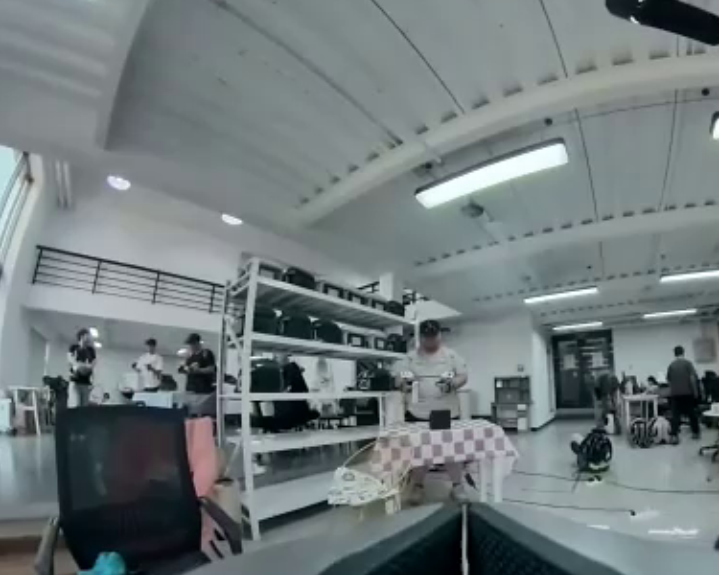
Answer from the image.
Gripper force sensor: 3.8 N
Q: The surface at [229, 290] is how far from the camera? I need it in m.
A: About 2.70 m.
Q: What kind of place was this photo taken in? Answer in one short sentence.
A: It is a large indoor workspace with white walls, shelves and ceiling lights.
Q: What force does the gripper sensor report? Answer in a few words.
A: 3.8 N
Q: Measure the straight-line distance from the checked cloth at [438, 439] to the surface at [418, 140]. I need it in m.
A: Estimated: 2.08 m.
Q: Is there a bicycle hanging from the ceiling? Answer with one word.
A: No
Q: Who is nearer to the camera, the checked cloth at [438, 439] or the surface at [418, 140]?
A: The checked cloth at [438, 439], it seems.
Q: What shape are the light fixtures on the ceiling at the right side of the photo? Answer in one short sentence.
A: They are long, narrow rectangles.
